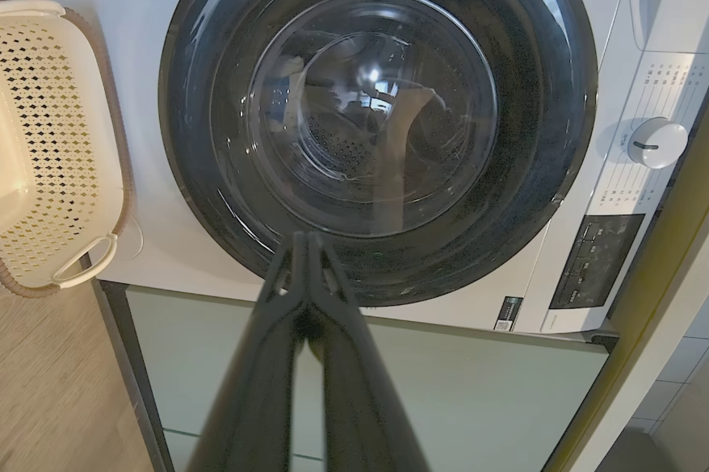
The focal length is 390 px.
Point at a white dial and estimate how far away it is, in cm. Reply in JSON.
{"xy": [658, 140], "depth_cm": 40.3}
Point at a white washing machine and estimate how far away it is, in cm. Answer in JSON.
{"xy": [414, 74], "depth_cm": 44.5}
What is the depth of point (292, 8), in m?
0.425
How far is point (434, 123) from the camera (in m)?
0.462
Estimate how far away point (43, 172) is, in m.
0.535
